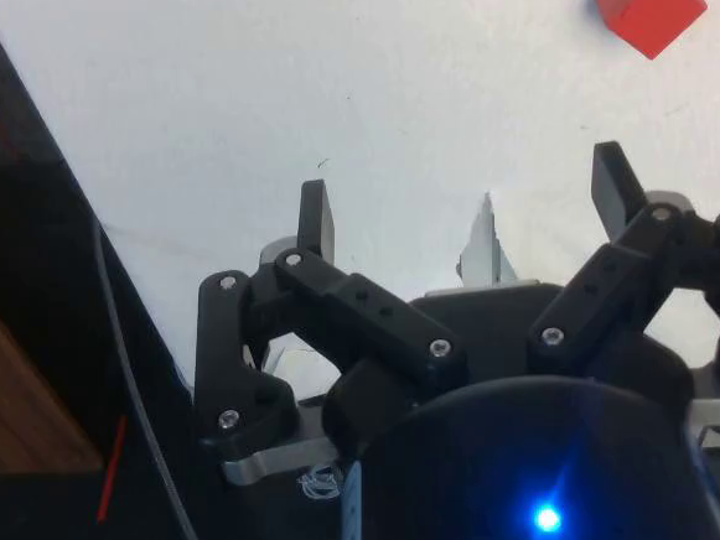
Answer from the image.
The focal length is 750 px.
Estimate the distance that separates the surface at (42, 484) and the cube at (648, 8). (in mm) around 1375 millimeters
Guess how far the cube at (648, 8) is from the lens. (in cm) around 50.9 centimeters
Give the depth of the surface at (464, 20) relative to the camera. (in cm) around 57.2 centimeters
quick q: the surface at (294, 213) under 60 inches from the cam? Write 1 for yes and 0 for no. 1
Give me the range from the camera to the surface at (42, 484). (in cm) around 145.9 centimeters
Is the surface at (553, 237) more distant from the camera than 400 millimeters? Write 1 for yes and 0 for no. 1
